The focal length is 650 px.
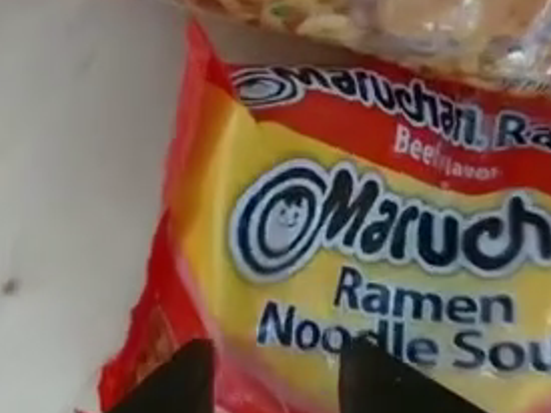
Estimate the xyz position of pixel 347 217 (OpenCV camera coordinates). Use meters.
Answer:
(0.013, 0.002, 0.123)

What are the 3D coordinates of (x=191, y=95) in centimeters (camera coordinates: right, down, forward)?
(-1.4, -1.8, 10.6)

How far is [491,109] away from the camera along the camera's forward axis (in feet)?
0.473

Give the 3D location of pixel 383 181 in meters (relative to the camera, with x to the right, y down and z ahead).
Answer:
(0.020, -0.005, 0.127)

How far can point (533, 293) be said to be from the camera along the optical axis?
0.421 ft

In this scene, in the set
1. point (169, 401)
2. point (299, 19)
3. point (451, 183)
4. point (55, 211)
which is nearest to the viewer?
point (169, 401)

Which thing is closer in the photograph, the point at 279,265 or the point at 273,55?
the point at 279,265

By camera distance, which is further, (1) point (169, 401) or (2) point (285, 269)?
(2) point (285, 269)

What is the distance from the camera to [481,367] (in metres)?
0.126

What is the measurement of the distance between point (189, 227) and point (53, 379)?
0.090 m

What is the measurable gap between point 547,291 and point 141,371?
0.082 m

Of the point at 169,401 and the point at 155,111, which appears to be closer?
the point at 169,401

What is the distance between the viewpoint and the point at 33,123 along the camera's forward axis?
6.10 inches

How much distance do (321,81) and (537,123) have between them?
0.052 metres

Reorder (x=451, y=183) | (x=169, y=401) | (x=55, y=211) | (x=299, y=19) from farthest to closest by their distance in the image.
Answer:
(x=55, y=211) → (x=451, y=183) → (x=299, y=19) → (x=169, y=401)

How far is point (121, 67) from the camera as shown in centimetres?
15.3

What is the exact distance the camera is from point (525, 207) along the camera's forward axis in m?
0.134

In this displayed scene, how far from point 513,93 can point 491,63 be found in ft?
0.040

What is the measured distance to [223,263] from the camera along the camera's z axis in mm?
113

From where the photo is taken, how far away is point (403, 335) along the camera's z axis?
12.8 centimetres

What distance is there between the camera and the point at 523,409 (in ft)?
0.413

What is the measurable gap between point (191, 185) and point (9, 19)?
73 millimetres
